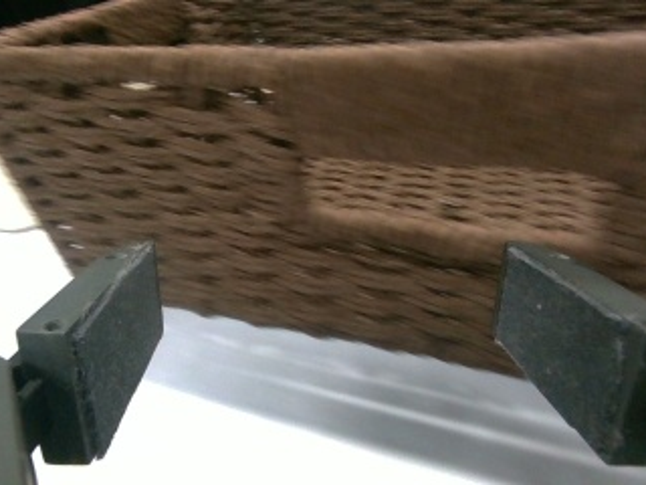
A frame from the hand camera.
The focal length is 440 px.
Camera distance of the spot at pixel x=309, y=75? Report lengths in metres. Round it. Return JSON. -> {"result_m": 0.11}
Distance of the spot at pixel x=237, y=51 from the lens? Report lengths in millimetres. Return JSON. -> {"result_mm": 116}
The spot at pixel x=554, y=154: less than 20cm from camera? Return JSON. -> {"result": true}
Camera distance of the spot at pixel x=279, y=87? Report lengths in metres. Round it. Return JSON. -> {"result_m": 0.11}
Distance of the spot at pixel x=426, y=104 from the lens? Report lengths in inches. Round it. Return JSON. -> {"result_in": 4}
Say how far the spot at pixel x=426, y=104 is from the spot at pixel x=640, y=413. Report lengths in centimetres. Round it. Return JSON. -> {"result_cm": 7}
